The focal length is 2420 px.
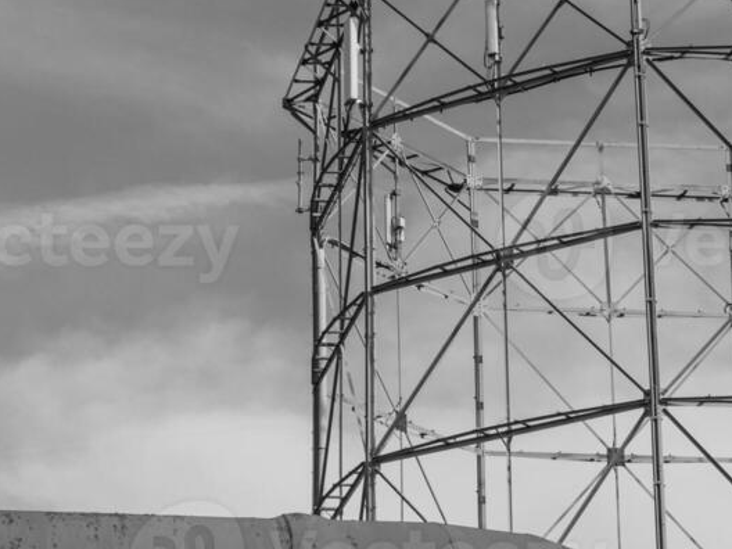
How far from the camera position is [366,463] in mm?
30695

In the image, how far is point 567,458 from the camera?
107 ft

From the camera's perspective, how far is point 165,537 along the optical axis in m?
13.5

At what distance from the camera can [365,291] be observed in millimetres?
30861

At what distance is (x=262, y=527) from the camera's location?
1355cm

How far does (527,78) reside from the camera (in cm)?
2982

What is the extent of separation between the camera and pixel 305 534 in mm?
13529

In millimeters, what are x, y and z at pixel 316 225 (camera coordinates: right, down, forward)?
(-701, -699, 34406)

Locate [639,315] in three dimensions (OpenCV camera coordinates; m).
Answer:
(4.08, 0.61, 36.25)

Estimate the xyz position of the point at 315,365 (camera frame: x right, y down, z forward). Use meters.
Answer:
(-0.72, 1.28, 34.15)

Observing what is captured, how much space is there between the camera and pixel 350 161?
32.1 m

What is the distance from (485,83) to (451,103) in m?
0.56

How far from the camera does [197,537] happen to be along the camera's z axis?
13.5 meters
